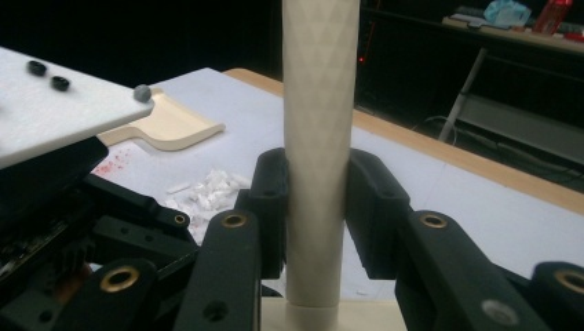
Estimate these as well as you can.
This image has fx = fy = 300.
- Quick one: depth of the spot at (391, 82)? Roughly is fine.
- Roughly 181 cm.
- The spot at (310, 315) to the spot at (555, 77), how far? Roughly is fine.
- Roughly 166 cm.
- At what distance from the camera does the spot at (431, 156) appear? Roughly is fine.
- Roughly 47 cm.
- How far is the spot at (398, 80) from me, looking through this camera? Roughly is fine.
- Roughly 178 cm.
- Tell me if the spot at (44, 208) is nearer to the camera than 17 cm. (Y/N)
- Y.
